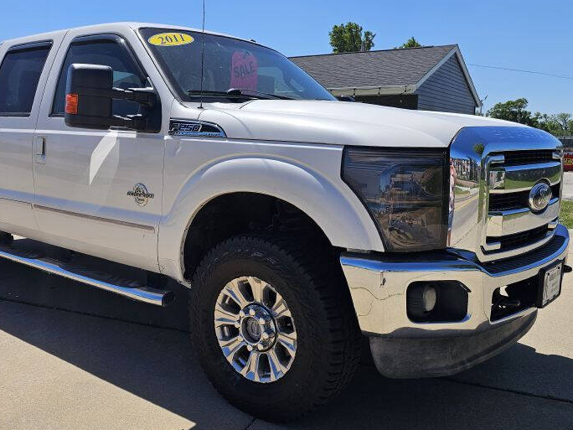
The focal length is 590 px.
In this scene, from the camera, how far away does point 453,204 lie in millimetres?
2511

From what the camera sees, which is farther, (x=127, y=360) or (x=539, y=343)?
(x=539, y=343)

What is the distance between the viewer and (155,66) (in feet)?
11.0

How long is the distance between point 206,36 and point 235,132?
1331mm

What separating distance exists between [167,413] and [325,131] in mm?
1584

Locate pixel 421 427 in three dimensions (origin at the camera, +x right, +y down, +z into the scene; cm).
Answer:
(65, 103, 297)

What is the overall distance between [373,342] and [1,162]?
3.05 meters

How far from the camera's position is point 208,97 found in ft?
10.9

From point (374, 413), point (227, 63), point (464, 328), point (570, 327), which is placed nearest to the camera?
point (464, 328)

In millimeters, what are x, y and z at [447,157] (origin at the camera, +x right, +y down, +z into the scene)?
(665, -241, 2525)

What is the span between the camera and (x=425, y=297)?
2.53 meters

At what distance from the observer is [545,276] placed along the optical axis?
2.96 m

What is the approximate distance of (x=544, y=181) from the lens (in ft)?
9.99

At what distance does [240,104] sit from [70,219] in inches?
54.9

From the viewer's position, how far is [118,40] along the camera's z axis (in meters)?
3.61

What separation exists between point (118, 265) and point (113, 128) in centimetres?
182

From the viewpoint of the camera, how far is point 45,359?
3.49 meters

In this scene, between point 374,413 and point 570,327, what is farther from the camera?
point 570,327

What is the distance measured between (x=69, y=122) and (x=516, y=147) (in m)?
2.24

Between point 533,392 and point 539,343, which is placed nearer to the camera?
point 533,392

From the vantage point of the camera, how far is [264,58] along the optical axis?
4127 mm

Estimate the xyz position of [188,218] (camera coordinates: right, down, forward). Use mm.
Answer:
(-517, 17, 3070)

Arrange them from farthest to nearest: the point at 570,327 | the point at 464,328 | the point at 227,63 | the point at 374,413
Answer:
the point at 570,327 > the point at 227,63 > the point at 374,413 > the point at 464,328
